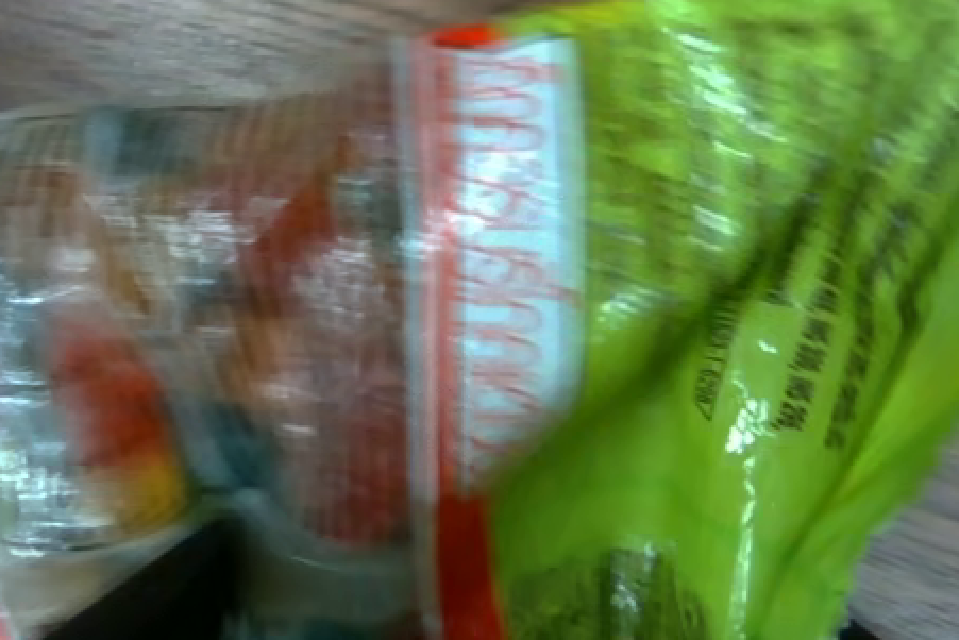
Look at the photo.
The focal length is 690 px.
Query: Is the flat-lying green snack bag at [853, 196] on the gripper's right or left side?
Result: Right.
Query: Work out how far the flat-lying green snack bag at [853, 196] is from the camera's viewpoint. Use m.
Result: Roughly 0.078 meters.
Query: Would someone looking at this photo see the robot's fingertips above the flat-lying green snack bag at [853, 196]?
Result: No.
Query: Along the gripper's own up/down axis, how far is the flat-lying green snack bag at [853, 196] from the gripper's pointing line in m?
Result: 0.050 meters up.
